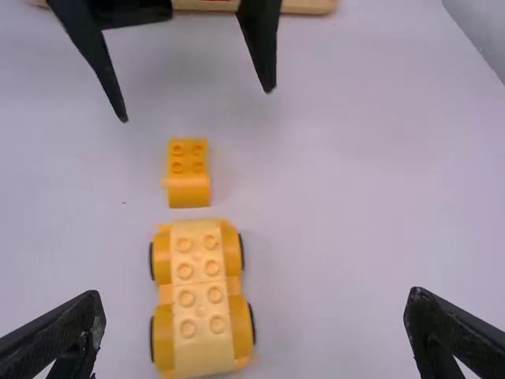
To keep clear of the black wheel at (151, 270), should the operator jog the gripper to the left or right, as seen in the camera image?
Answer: Right
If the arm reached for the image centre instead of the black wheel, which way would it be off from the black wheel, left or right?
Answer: Right
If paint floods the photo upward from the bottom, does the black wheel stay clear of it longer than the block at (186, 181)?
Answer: No
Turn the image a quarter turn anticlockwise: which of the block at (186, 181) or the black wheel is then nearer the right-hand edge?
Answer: The black wheel
